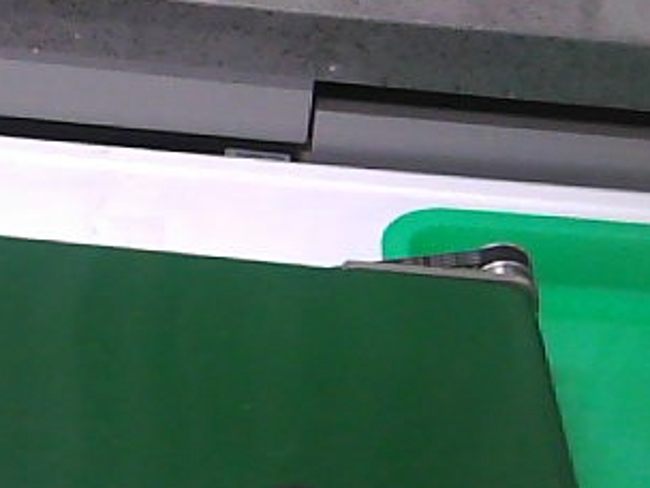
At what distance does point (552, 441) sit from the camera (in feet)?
1.185

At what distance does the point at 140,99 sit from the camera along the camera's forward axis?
59.6 cm

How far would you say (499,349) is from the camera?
0.396m

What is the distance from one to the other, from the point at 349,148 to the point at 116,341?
0.901ft

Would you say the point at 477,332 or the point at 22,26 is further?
the point at 22,26

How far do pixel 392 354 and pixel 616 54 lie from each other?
10.41 inches

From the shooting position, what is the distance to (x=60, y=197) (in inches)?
22.04

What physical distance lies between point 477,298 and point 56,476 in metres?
0.180

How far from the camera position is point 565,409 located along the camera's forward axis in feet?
1.557

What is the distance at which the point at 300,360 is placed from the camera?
0.380 metres

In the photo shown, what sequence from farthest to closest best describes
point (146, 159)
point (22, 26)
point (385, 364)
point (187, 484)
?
point (146, 159)
point (22, 26)
point (385, 364)
point (187, 484)

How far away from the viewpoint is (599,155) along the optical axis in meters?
0.621

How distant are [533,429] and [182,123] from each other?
0.316 meters

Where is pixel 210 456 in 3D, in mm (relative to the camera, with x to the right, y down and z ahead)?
(-37, 69, 338)

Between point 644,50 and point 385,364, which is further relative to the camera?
point 644,50

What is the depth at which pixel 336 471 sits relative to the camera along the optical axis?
340 mm

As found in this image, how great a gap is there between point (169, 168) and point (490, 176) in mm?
188

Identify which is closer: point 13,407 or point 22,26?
point 13,407

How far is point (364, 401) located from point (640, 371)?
18.8cm

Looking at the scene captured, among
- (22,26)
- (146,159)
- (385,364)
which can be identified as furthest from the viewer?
(146,159)

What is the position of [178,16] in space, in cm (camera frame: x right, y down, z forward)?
(-7.7, -12.0, 55.7)

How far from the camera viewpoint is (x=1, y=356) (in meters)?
0.362

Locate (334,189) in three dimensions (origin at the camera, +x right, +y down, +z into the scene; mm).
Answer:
(5, -31, 598)
